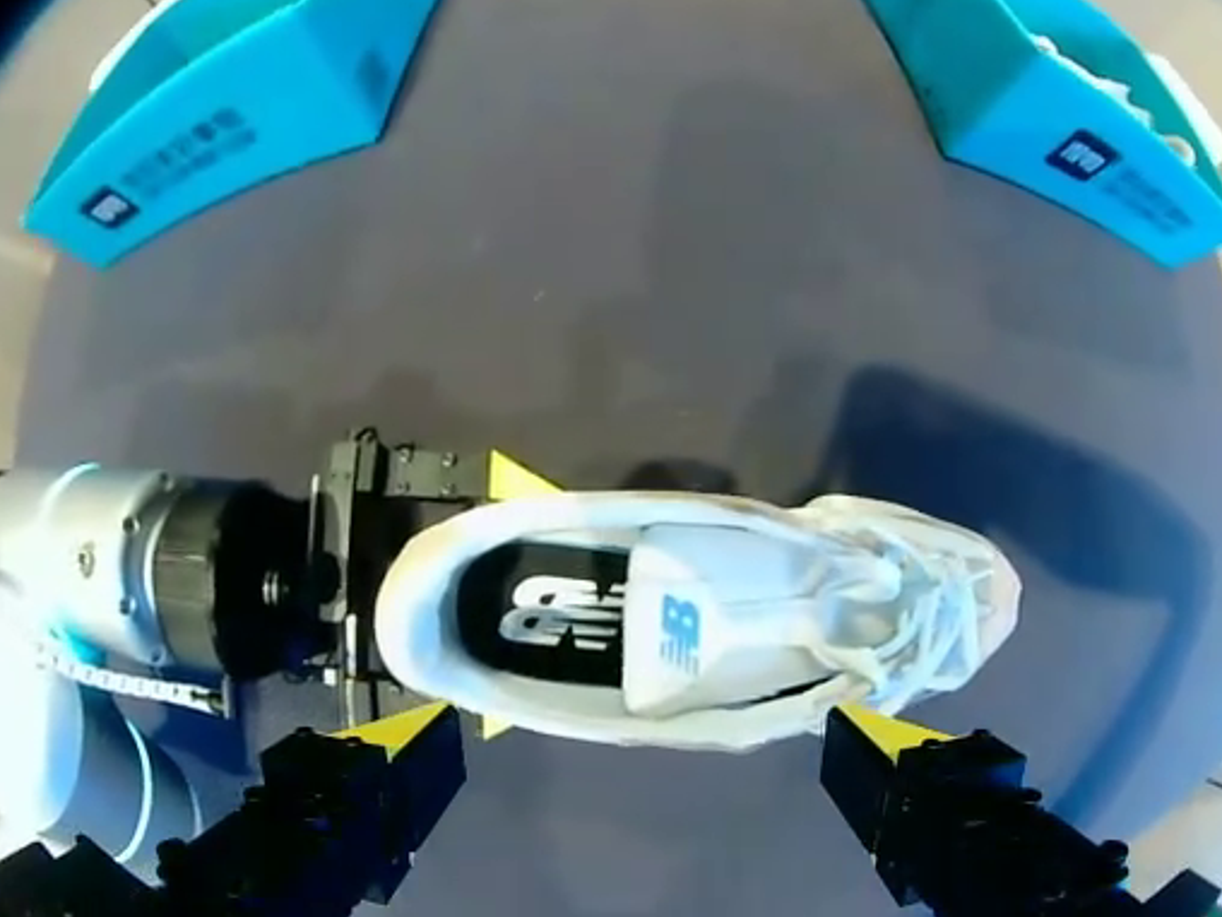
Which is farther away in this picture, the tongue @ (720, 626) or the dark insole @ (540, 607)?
dark insole

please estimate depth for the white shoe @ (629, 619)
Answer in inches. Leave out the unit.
6.3

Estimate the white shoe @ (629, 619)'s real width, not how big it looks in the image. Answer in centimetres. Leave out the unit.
8.2

